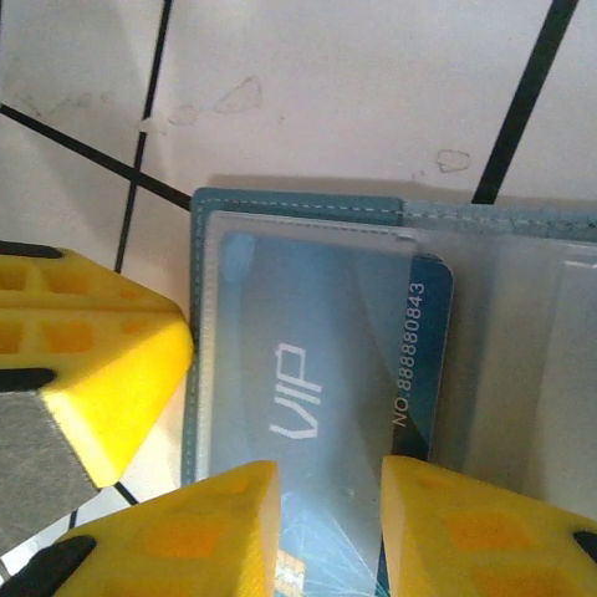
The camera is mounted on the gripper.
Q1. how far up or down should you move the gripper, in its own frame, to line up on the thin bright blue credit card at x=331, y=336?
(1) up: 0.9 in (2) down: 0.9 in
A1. 1

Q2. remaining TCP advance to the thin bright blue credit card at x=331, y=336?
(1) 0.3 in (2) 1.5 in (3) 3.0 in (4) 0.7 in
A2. 4

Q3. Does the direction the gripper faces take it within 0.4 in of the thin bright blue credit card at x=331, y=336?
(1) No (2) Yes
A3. 1

